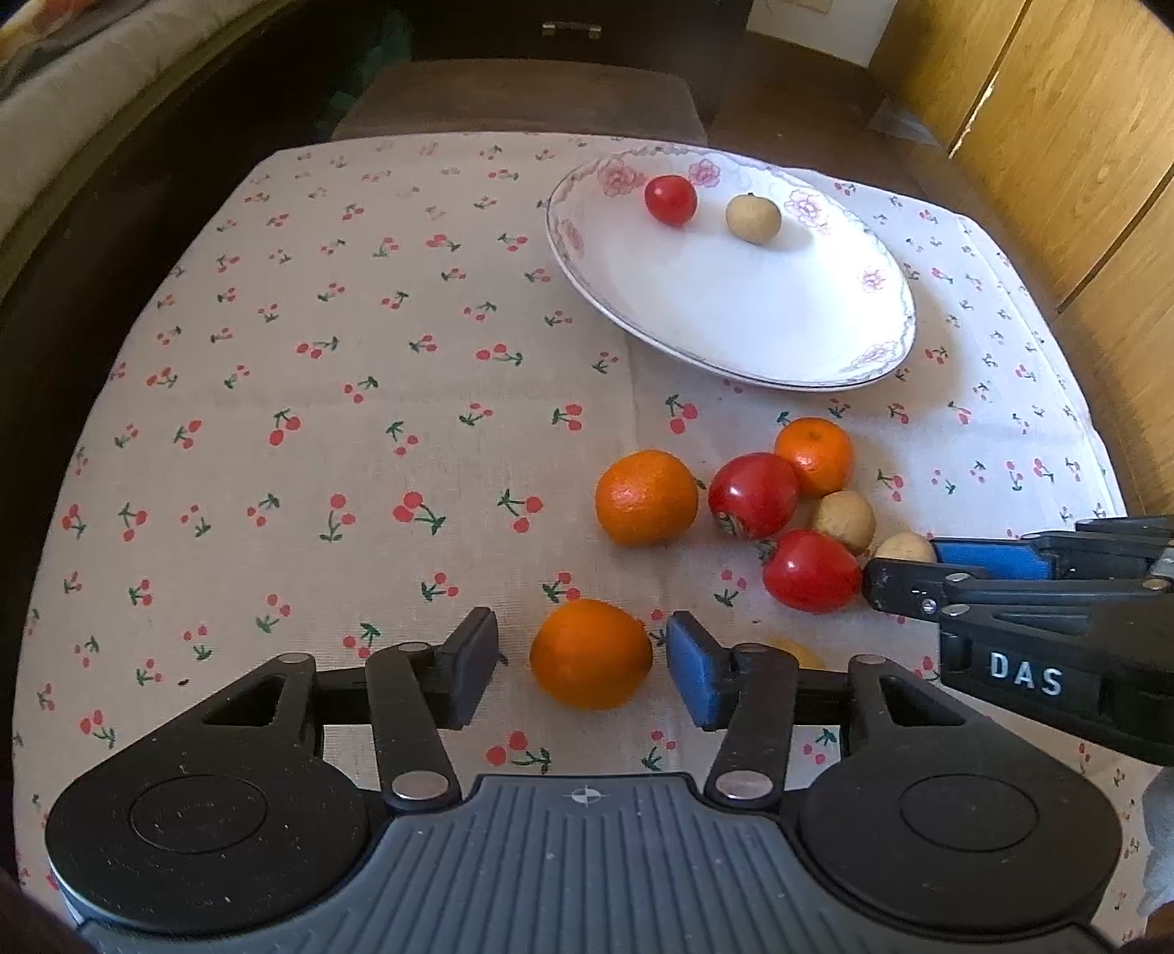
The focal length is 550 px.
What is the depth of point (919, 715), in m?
0.074
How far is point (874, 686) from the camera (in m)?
0.081
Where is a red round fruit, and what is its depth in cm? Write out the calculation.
Location: (756, 488)
Edges: (753, 453), (753, 539)
Size in the image = 539 - 453 = 86 px
True size ≈ 3.0 cm
Distance = focal length × true size / size in the image = 550 × 3.0 / 86 = 19.2 cm
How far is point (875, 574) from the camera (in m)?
0.174
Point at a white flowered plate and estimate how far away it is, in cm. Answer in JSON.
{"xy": [813, 310], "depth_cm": 25.6}
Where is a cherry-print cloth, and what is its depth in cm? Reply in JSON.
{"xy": [352, 432], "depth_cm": 20.1}
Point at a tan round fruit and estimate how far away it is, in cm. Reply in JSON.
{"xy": [845, 518], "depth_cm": 18.6}
